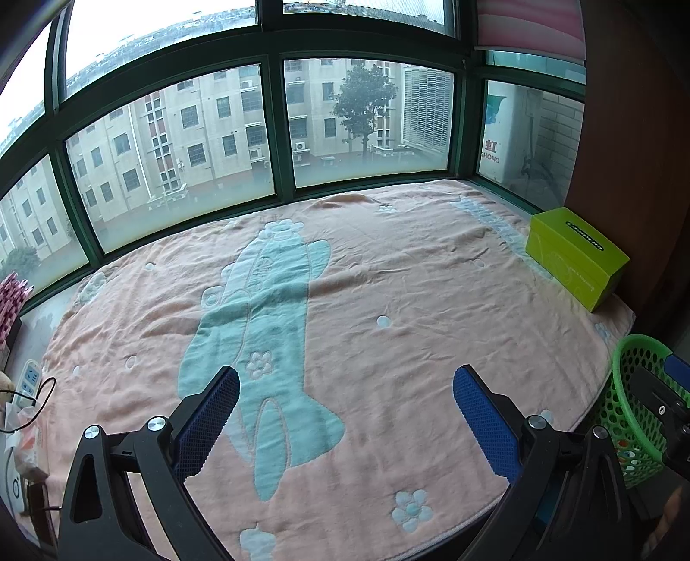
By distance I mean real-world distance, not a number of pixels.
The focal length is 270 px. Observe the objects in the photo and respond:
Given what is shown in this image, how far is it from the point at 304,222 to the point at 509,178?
928mm

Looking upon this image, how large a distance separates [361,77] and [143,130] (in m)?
0.586

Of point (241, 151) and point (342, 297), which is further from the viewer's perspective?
point (241, 151)

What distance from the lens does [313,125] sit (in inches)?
23.49

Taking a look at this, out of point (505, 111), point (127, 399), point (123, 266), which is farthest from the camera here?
point (505, 111)

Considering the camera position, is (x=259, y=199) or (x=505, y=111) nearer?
(x=259, y=199)

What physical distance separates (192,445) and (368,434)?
0.211 meters

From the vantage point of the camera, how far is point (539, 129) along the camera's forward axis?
0.771 m

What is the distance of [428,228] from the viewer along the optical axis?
535mm

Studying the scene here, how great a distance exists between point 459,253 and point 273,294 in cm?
33.9

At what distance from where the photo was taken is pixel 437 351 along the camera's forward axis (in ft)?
1.014

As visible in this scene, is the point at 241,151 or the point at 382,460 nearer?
the point at 382,460

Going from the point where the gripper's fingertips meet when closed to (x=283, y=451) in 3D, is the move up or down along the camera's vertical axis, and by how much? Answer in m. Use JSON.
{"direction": "down", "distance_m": 0.121}

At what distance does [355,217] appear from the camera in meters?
0.585

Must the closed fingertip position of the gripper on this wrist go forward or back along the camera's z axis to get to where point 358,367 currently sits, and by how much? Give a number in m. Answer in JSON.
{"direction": "forward", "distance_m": 0.170}

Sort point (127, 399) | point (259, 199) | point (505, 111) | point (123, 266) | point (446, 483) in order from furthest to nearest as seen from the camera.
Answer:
1. point (505, 111)
2. point (259, 199)
3. point (123, 266)
4. point (127, 399)
5. point (446, 483)

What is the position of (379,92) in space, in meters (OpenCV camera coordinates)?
(0.100, -0.568, 0.590)

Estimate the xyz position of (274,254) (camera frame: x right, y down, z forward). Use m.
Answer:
(-0.132, -0.073, 0.486)

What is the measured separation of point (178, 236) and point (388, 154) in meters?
0.650

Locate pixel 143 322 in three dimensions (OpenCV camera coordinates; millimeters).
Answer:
(-345, 49, 360)

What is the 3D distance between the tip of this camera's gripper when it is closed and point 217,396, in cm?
6.5

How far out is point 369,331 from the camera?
340mm

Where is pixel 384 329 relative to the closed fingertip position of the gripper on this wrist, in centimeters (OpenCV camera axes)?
(5.2, 1.2, 21.1)

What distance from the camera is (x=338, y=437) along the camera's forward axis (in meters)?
0.237

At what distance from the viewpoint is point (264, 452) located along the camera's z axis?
22.4 centimetres

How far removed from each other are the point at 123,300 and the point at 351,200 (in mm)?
585

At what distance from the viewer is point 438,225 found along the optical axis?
0.547 m
